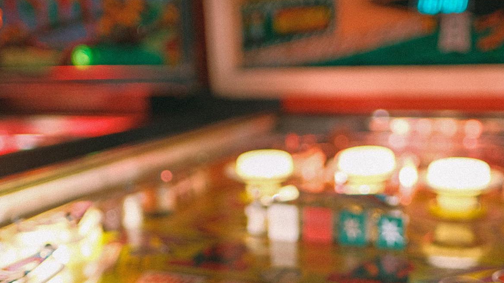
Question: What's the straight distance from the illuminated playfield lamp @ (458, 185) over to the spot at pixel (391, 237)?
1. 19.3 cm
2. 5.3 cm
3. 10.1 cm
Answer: 3.

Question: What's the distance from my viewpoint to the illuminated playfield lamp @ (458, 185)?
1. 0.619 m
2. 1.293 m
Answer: 1.

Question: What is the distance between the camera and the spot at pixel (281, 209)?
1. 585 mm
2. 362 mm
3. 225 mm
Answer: 1.

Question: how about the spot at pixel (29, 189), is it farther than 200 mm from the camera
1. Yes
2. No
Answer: 1.

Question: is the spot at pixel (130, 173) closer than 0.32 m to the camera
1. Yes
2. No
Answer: 2.

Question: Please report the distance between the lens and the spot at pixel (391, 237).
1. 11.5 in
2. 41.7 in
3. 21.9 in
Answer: 3.

